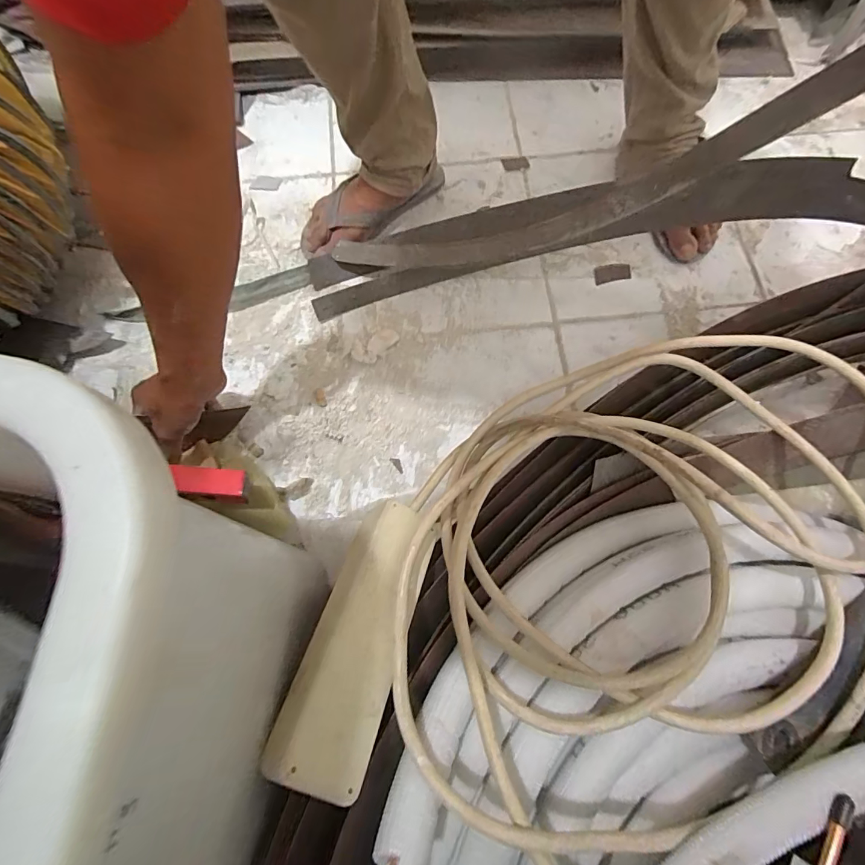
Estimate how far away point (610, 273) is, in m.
0.66
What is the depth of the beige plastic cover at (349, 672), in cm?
32.6
